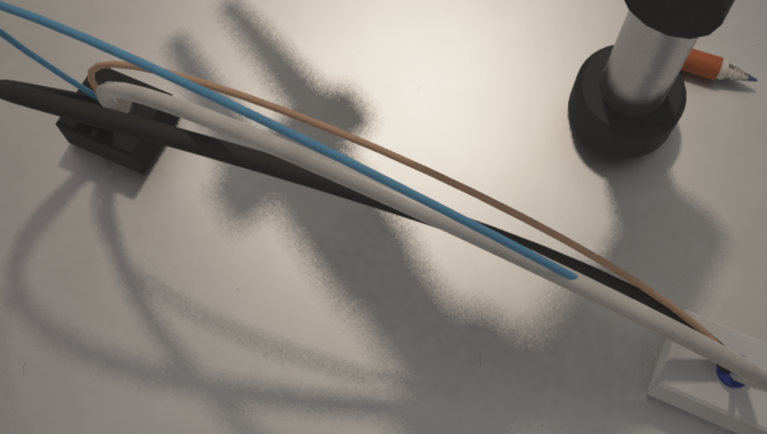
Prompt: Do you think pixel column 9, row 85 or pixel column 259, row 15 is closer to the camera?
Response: pixel column 9, row 85

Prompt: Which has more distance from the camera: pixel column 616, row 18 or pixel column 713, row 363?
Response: pixel column 616, row 18

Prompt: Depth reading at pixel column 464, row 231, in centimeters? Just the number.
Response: 41.3

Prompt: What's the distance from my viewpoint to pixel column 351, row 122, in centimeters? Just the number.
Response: 64.2

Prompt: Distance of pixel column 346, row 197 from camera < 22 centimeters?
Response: nope

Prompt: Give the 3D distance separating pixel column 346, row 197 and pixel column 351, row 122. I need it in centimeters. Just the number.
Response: 17.2

